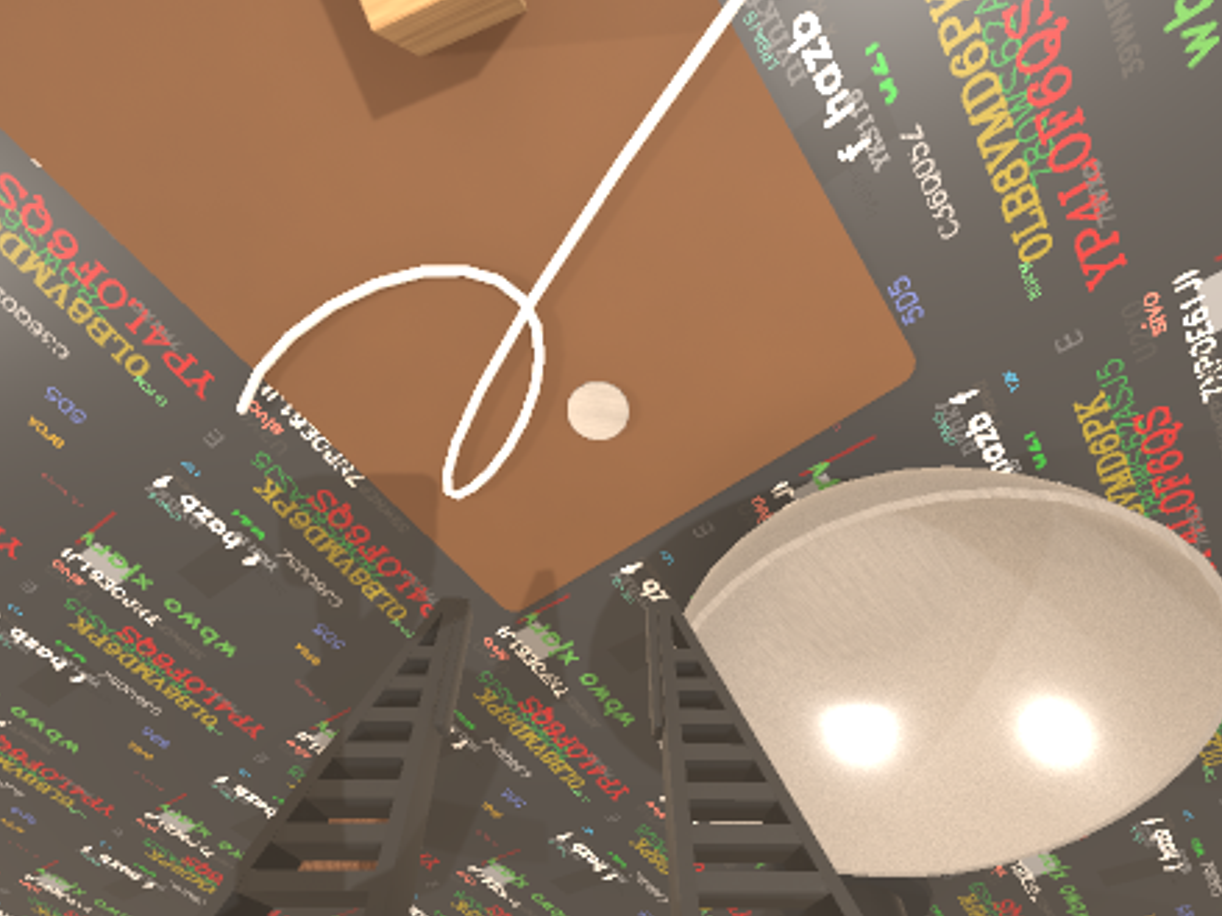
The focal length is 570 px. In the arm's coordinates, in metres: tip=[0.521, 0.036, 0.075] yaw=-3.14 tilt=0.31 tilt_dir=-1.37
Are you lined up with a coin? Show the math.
Coin: pixel (597, 410)
Where the gripper would land: (593, 435)
Gap right in the image: about 0.002 m
Gap up in the image: about 0.011 m
Image right, in the arm's axes = (cos(yaw), sin(yaw)) = (cos(-3.14), sin(-3.14)) = (-1.000, -0.002)
Image up, in the arm's axes = (-sin(yaw), cos(yaw)) = (0.002, -1.000)
Move = gap right * image right + gap up * image up = 0.002 * (-1.000, -0.002) + 0.011 * (0.002, -1.000) = (-0.002, -0.011) m
New position = tip + move = (0.521, 0.036) + (-0.002, -0.011) = (0.519, 0.025) m
Length of the move = sqrt((-0.002)^2 + (-0.011)^2) = 0.011 m
Lined up (within 0.02 m)? 0.011 < 0.02, so yes
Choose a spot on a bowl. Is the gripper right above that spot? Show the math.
Bowl: pixel (967, 664)
Where the gripper would land: (593, 435)
Gap right in the image: about 0.172 m
Gap up in the image: about -0.100 m
Image right, in the arm's axes = (cos(yaw), sin(yaw)) = (cos(-3.14), sin(-3.14)) = (-1.000, -0.002)
Image up, in the arm's axes = (-sin(yaw), cos(yaw)) = (0.002, -1.000)
Move = gap right * image right + gap up * image up = 0.172 * (-1.000, -0.002) + (-0.100) * (0.002, -1.000) = (-0.172, 0.100) m
New position = tip + move = (0.521, 0.036) + (-0.172, 0.100) = (0.349, 0.136) m
Length of the move = sqrt((-0.172)^2 + 0.100^2) = 0.199 m
Lined up (within 0.02 m)? 0.199 >= 0.02, so no
